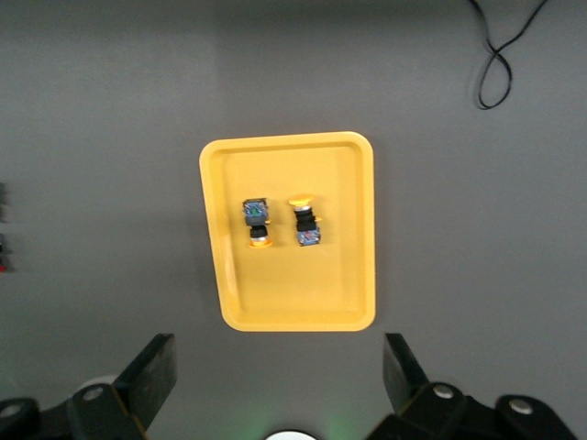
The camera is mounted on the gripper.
(1) does the yellow tray located at (x=293, y=307) sit closer to the lens than the spot at pixel (x=508, y=159) does
Return a boolean.
Solution: False
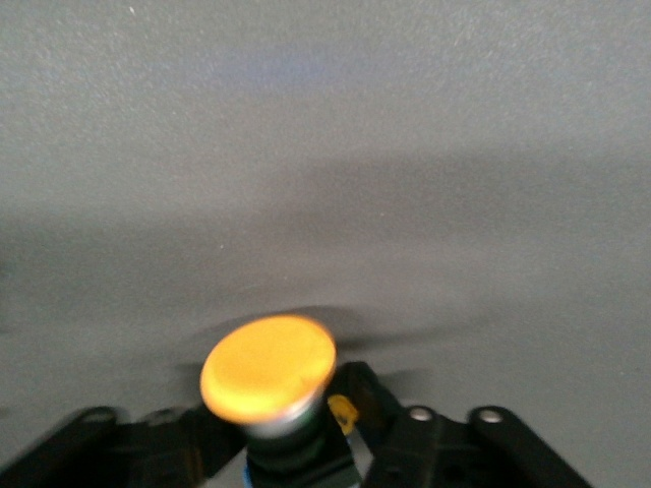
(2) does the spot at pixel (x=633, y=447) sit closer to the lens than the spot at pixel (x=279, y=102) does
Return a boolean.
Solution: False
